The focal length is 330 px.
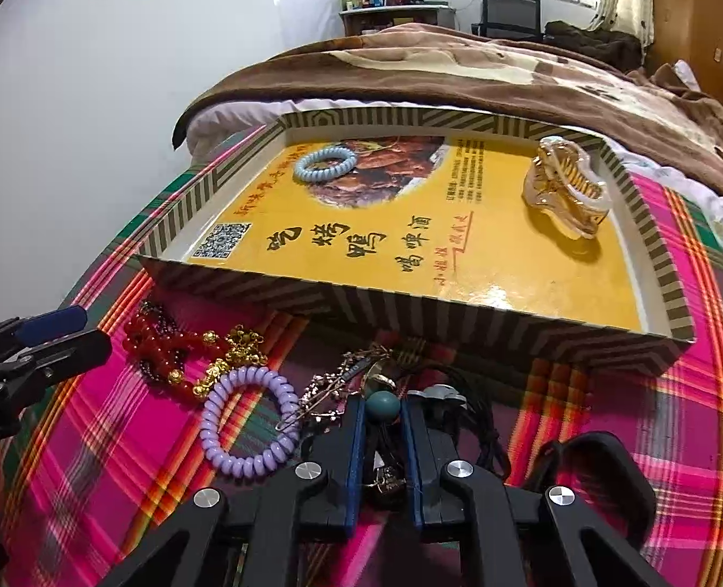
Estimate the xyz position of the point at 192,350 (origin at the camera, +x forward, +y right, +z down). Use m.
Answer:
(0.169, -0.096, 0.030)

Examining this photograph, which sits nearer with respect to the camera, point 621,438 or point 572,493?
point 572,493

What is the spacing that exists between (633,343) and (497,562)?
4.43 inches

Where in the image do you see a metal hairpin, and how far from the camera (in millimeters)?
(328, 387), 142 millimeters

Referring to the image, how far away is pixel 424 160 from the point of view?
262 millimetres

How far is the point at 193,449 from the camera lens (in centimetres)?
13.2

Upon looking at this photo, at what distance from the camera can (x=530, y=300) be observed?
158 millimetres

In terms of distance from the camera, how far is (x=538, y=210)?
7.99 inches

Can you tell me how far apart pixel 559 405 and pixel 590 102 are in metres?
0.80

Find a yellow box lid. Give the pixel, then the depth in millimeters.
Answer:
(490,285), 167 millimeters

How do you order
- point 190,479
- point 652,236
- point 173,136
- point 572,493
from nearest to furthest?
point 572,493 → point 190,479 → point 652,236 → point 173,136

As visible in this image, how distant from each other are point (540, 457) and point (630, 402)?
0.06m

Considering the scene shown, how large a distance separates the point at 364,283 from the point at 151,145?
4.623 ft

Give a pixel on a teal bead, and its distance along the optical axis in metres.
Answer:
[383,405], 0.116 metres

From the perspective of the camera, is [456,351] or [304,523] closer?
[304,523]

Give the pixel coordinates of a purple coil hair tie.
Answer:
(250,420)

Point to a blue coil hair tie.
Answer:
(324, 163)

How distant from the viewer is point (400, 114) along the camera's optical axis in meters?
0.29

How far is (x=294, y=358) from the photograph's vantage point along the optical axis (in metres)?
0.16

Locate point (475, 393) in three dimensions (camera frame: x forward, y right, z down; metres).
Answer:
(0.132, 0.049, 0.043)

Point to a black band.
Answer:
[614, 479]

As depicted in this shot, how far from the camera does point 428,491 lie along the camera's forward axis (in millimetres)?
68

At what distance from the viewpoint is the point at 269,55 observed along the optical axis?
1.46 m
